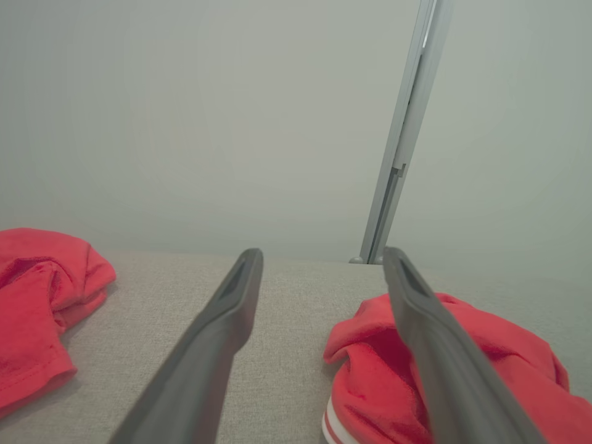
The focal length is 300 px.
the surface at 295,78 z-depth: 62.9 centimeters
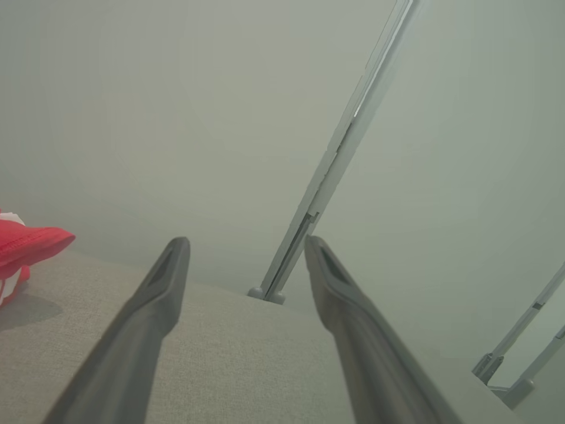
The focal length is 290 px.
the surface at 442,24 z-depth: 70.8 centimeters
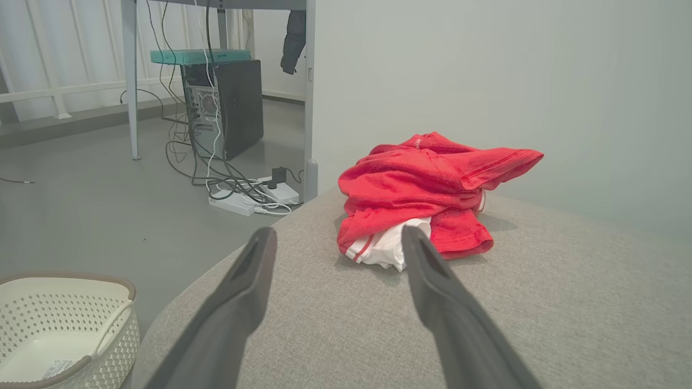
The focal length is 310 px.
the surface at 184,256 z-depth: 92.1 centimeters
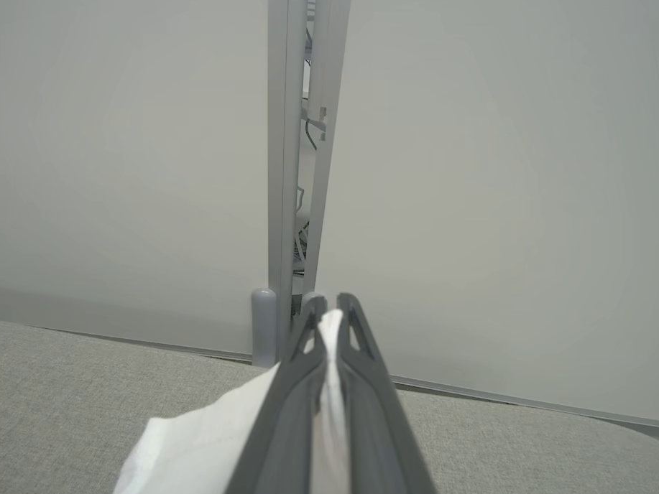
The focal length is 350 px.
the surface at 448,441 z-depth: 23.0 centimeters
